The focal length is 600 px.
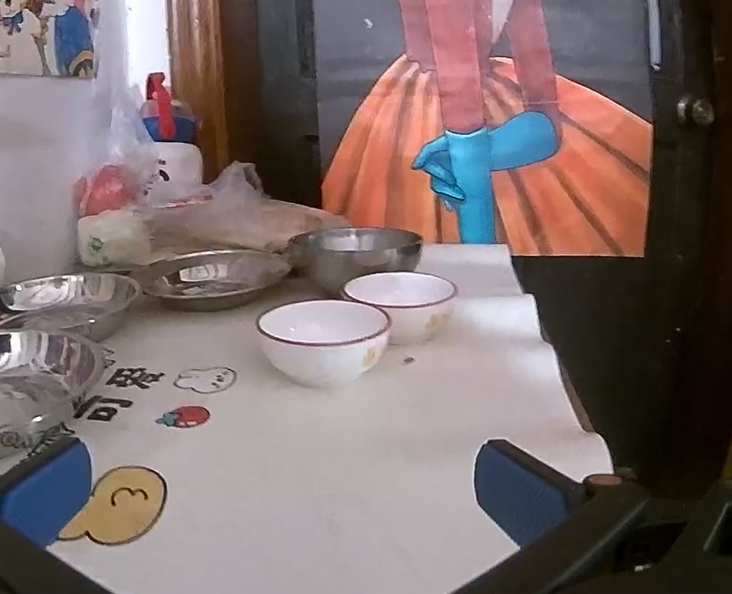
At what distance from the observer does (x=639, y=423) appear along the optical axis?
3.822ft

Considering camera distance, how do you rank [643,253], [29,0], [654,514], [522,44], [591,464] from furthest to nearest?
[643,253]
[522,44]
[29,0]
[591,464]
[654,514]

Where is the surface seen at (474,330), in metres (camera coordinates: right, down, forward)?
(0.088, 0.026, 0.479)

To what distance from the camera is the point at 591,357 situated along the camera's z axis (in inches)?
44.39

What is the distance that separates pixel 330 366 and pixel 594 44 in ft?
2.859

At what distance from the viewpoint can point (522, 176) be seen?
1026 mm

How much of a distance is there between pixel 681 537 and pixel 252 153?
95.1 centimetres

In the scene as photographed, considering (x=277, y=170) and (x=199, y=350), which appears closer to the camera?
(x=199, y=350)

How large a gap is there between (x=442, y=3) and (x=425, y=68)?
0.395 feet

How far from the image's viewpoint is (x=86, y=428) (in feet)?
1.052

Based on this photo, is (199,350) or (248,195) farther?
(248,195)

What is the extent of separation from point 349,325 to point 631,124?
820 mm

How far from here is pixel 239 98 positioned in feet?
2.852

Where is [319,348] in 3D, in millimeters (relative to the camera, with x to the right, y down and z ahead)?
(-28, 31, 361)

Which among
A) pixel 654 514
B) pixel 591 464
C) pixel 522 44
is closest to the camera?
pixel 654 514

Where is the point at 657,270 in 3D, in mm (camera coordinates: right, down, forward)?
(568, -51, 1065)

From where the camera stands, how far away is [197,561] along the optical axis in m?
0.223

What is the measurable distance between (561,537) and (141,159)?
0.687 m

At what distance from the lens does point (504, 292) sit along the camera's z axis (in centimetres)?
57.2

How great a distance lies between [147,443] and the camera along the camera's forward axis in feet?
1.019

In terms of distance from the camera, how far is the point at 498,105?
3.248ft

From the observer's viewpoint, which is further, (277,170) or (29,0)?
(277,170)

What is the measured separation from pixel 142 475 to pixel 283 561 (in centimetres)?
9.7
